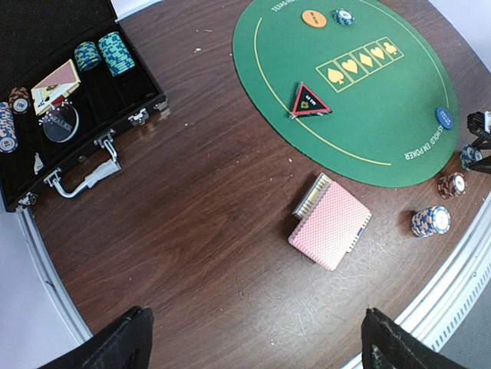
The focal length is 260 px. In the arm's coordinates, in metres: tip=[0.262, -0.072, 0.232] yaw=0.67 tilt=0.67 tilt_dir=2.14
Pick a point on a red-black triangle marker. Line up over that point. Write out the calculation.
Red-black triangle marker: pixel (308, 105)
Going straight down, the gripper lands at: (239, 277)
Offset right in the picture ≈ 0.094 m
Offset up in the picture ≈ 0.237 m
Picture right, in the arm's axes = (cos(yaw), sin(yaw)) = (cos(0.67), sin(0.67)) = (0.784, 0.621)
Picture up, in the arm's axes = (-sin(yaw), cos(yaw)) = (-0.621, 0.784)
Move = offset right * picture right + offset up * picture up = 0.094 * (0.784, 0.621) + 0.237 * (-0.621, 0.784) = (-0.073, 0.244) m
New position = tip + move = (0.262, -0.072) + (-0.073, 0.244) = (0.189, 0.172) m
Distance to move = sqrt((-0.073)^2 + 0.244^2) = 0.255 m
Lined up to begin with (within 0.02 m)? 0.255 >= 0.02, so no
